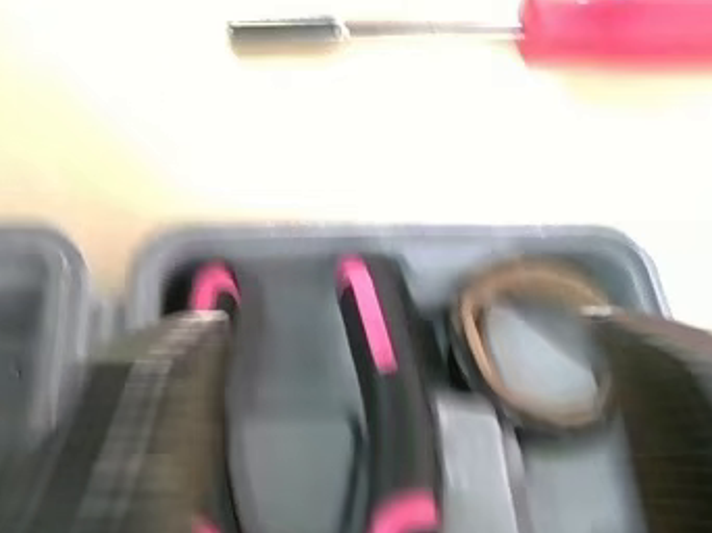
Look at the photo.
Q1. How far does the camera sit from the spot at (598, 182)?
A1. Maybe 22.0cm.

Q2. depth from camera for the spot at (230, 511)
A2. Maybe 14.9cm.

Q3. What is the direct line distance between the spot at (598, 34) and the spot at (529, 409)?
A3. About 12.1cm apart.

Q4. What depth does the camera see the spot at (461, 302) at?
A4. Its depth is about 17.5cm.

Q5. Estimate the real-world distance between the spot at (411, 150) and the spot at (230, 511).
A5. Around 10.9cm, point to point.

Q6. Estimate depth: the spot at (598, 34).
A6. 23.4cm.

